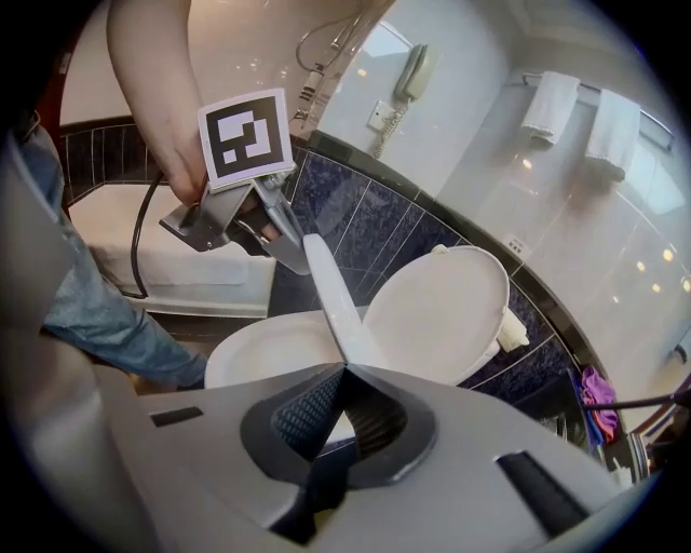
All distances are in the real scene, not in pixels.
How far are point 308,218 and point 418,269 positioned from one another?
0.41m

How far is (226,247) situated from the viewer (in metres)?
0.54

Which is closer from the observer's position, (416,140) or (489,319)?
(489,319)

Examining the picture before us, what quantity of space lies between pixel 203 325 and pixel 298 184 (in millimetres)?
832

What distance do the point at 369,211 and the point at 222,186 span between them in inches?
22.80

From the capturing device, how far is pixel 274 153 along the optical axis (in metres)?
0.10

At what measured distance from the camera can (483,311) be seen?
0.32 metres

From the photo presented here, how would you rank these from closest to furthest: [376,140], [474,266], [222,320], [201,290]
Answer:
[474,266] → [376,140] → [201,290] → [222,320]

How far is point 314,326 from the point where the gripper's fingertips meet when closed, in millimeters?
451

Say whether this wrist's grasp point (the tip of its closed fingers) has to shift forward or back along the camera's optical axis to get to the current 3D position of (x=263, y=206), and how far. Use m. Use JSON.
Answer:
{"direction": "forward", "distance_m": 0.023}

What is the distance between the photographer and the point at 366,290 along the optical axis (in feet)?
3.25

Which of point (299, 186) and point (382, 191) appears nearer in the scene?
point (299, 186)

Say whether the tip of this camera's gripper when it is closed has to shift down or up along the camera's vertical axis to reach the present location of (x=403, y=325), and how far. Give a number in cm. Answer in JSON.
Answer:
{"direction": "down", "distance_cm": 8.2}

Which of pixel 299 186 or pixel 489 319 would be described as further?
pixel 299 186

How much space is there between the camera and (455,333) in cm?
35.8

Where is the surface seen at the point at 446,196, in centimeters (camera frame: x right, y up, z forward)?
(43.5, 37.3, 59.8)

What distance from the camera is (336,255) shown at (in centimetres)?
71.5

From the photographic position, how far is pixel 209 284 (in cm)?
61.9

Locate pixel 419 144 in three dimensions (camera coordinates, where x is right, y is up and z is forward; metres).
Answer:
(0.260, 0.491, 0.451)

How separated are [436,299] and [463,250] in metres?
0.15

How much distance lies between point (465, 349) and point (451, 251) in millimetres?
261

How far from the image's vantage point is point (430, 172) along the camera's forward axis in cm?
54.5

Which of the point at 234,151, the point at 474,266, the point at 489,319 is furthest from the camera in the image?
the point at 474,266

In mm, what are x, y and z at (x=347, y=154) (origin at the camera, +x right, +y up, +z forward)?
(2, 389, 427)

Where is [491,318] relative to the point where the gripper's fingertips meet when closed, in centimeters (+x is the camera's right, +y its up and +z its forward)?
(34.2, -3.2, 19.2)

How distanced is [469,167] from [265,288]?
1.07 metres

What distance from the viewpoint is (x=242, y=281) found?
2.211 feet
